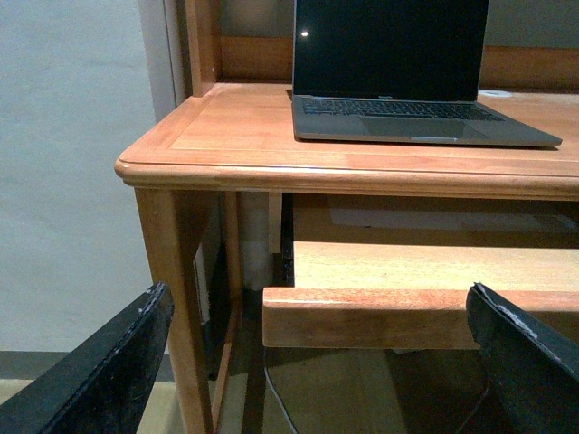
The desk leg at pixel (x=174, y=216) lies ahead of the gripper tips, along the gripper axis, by 25 centimetres.
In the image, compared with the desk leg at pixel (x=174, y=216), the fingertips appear lower.
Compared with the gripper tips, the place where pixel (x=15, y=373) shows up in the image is lower.
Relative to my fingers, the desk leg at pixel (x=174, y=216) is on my left.
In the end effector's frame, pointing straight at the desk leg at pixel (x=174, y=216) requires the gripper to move down.
